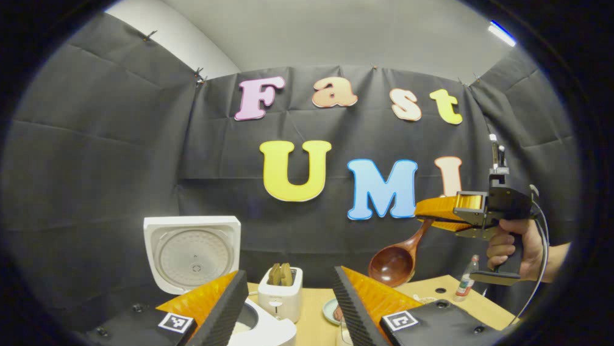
depth reading for the point at (158, 111): 86 cm
nearest to cam (the point at (279, 200)|the toaster at (280, 294)): the toaster at (280, 294)
distant one of the point at (309, 309), the point at (280, 195): the point at (280, 195)
